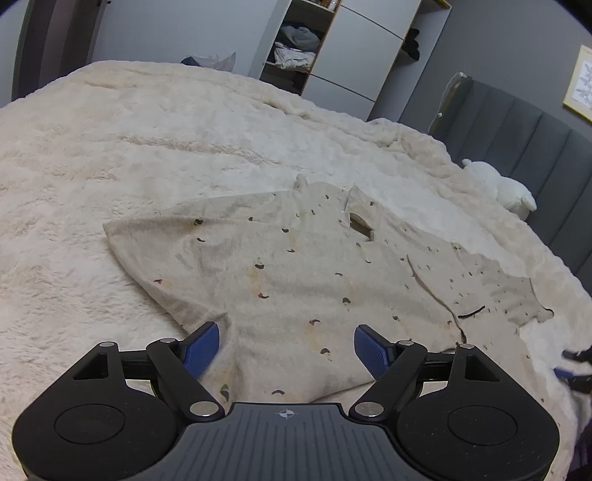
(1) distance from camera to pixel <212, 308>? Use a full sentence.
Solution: Measured from the camera, pixel <212, 308> is 7.4 in away.
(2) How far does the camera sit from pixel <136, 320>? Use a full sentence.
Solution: From the lens, pixel <136, 320> is about 6.5 in away.
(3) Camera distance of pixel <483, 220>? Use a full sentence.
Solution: Pixel <483, 220> sits 29.2 in from the camera.
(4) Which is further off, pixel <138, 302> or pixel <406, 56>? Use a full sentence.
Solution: Between pixel <138, 302> and pixel <406, 56>, the greater distance from the camera belongs to pixel <406, 56>.
